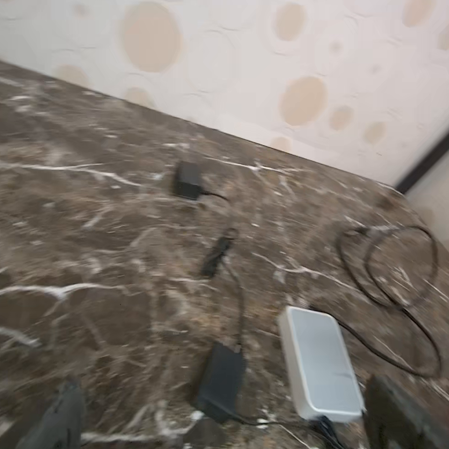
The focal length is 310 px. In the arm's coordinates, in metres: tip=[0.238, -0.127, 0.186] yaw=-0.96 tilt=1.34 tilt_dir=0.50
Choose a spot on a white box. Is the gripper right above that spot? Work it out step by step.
White box: at (325, 392)
Spot straight below the gripper: below the picture
Offset right in the picture ≈ 0.185 m
Offset up in the picture ≈ 0.083 m
Picture right, in the arm's axes = (cos(yaw), sin(yaw)) = (cos(-0.96), sin(-0.96)) = (0.574, -0.819)
Picture up, in the arm's axes = (-sin(yaw), cos(yaw)) = (0.819, 0.574)
Move = offset right × picture right + offset up × picture up = 0.185 × (0.574, -0.819) + 0.083 × (0.819, 0.574) = (0.174, -0.104) m
Goal = tip + move = (0.238, -0.127) + (0.174, -0.104) = (0.412, -0.231) m
Distance to move = √(0.174² + (-0.104)²) = 0.203 m
Lined up (within 0.02 m)? 0.203 ≥ 0.02, so no
